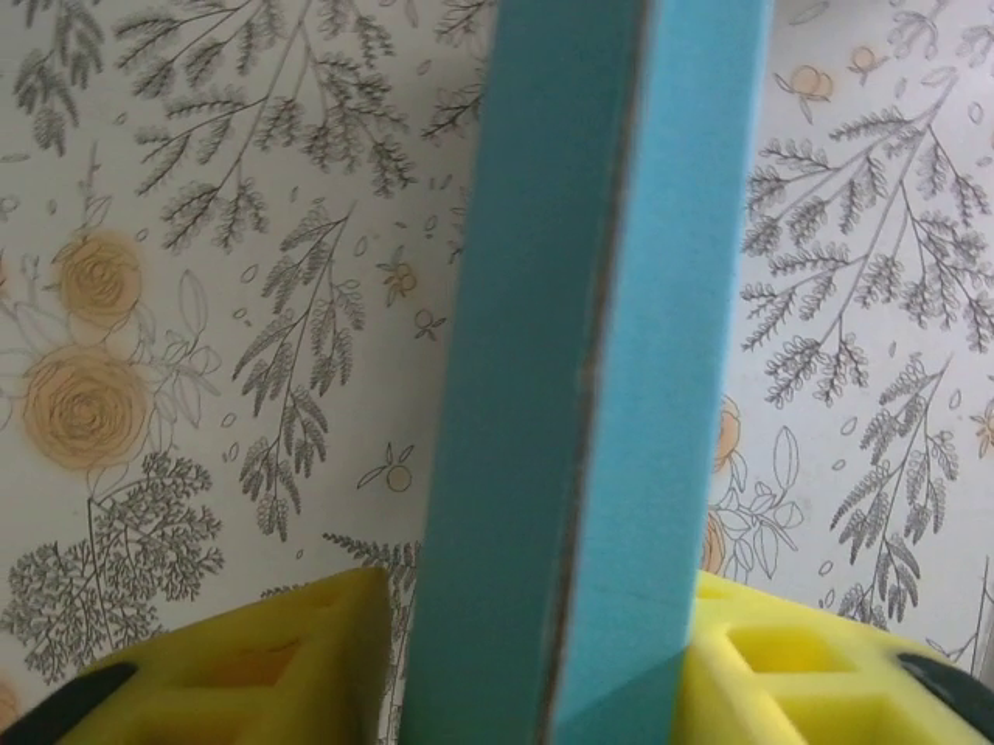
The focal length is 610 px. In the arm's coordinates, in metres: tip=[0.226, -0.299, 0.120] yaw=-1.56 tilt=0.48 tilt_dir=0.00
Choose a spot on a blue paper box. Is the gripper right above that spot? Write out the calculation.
Blue paper box: pixel (606, 311)
Spot straight below the gripper: (513, 594)
Gap right in the image ≈ 0.010 m
Gap up in the image ≈ 0.040 m
Image right, in the arm's axes = (cos(yaw), sin(yaw)) = (cos(-1.56), sin(-1.56)) = (0.011, -1.000)
Image up, in the arm's axes = (-sin(yaw), cos(yaw)) = (1.000, 0.011)
Move = gap right × image right + gap up × image up = 0.010 × (0.011, -1.000) + 0.040 × (1.000, 0.011) = (0.040, -0.010) m
Goal = tip + move = (0.226, -0.299) + (0.040, -0.010) = (0.266, -0.309) m
Length of the move = √(0.040² + (-0.010)²) = 0.041 m
Lined up (within 0.02 m)? 0.041 ≥ 0.02, so no
